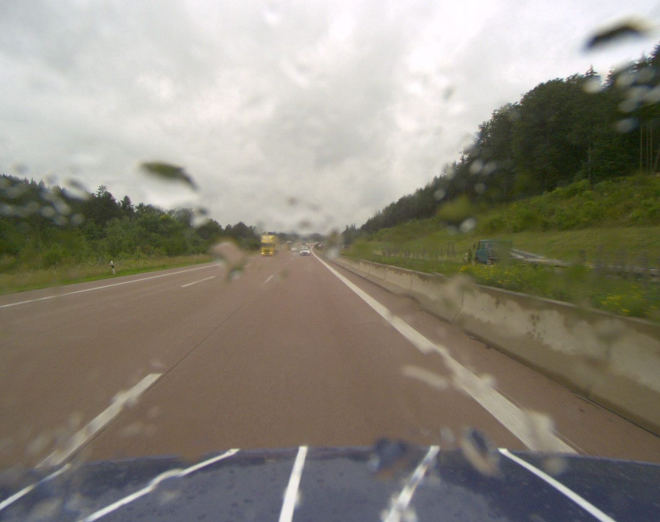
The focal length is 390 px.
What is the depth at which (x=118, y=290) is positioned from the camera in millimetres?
16612

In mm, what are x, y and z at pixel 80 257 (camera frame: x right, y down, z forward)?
(-30711, -434, 45452)

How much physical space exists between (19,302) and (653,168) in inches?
3049

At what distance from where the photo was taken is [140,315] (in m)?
10.0

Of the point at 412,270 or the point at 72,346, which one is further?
the point at 412,270

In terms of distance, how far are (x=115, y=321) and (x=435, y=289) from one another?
759cm

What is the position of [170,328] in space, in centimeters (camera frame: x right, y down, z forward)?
(-352, 148, 834)

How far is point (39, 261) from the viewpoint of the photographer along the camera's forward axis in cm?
3941

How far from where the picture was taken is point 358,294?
13.3 metres

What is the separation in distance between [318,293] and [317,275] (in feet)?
27.8

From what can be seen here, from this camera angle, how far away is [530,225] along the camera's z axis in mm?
60764

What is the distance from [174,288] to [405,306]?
1085 centimetres

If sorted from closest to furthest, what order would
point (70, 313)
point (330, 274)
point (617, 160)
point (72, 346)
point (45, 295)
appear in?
point (72, 346) < point (70, 313) < point (45, 295) < point (330, 274) < point (617, 160)

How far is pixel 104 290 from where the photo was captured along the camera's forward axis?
16628 mm

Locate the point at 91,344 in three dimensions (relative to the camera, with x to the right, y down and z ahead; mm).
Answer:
(-4458, 1557, 6976)

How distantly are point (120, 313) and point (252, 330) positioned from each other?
4.88 meters

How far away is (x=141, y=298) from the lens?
1349cm

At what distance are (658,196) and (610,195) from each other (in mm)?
10415

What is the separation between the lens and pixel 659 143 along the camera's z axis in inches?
2684

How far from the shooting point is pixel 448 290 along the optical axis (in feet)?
26.8

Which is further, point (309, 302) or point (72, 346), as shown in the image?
point (309, 302)

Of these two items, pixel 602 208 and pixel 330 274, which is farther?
pixel 602 208

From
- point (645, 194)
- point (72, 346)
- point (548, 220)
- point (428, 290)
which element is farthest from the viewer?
point (548, 220)
